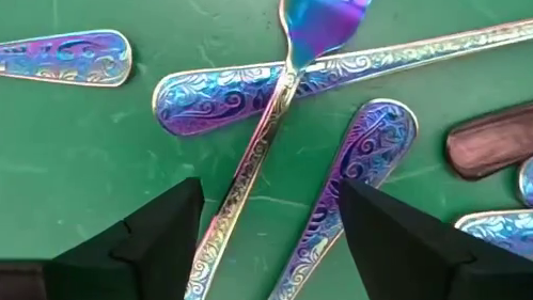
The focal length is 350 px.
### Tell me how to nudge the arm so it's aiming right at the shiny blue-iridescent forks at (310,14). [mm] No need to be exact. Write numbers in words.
Right by ten millimetres, up by fifty-three millimetres.

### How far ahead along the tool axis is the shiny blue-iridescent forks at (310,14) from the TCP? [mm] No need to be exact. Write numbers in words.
Twelve millimetres.

